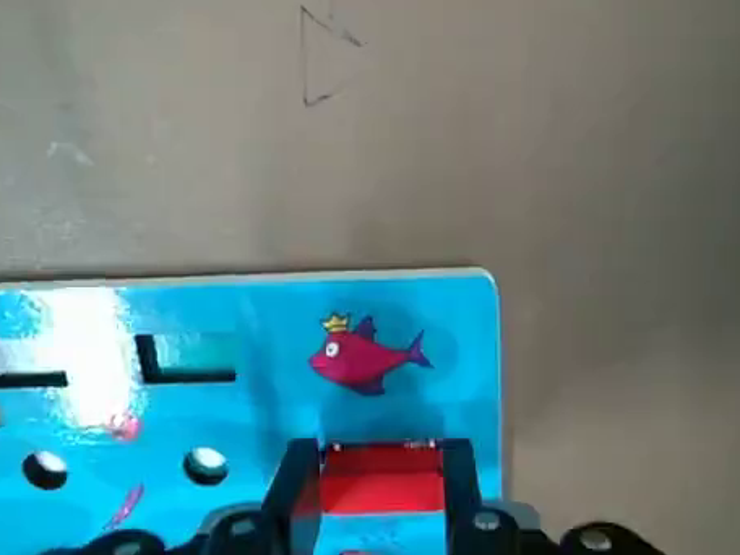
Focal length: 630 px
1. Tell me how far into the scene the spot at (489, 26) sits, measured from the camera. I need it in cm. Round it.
about 14 centimetres
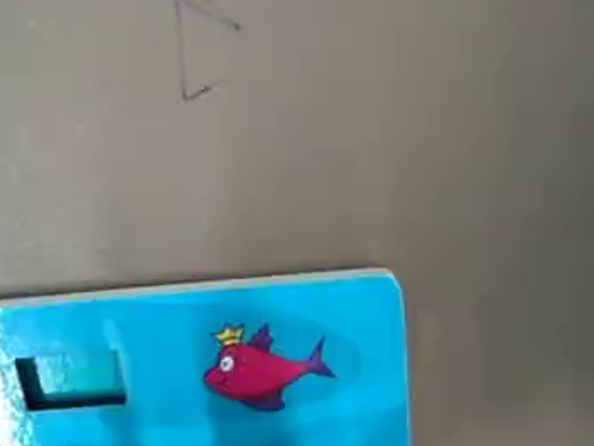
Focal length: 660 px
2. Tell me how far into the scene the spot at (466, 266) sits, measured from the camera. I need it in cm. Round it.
about 15 centimetres
